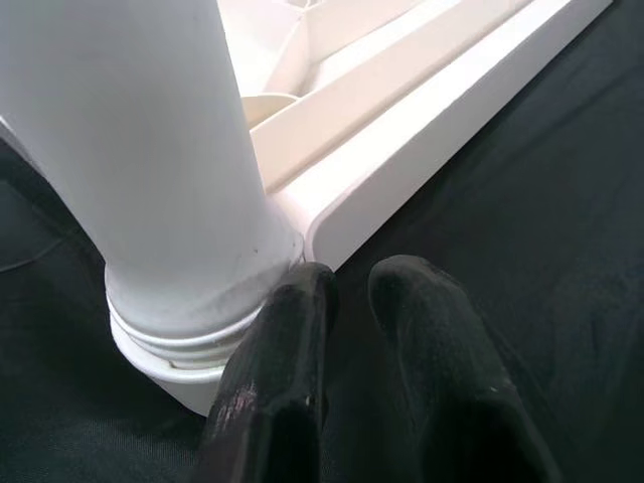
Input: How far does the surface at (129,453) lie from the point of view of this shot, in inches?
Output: approximately 4.3in
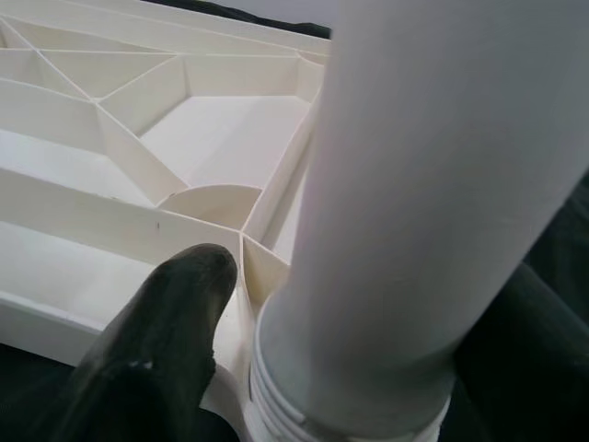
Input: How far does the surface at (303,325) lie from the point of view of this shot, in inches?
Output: approximately 2.7in
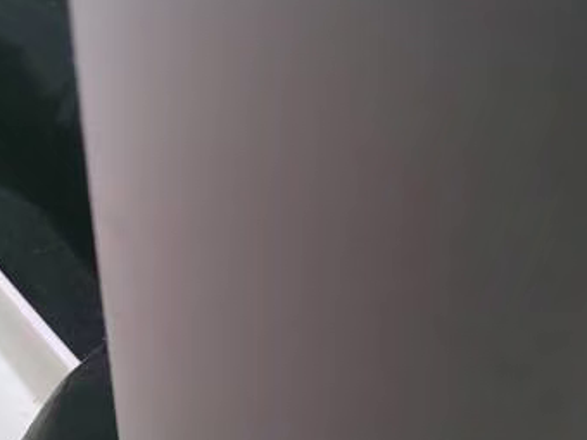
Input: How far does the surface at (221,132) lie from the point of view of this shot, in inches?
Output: approximately 1.8in
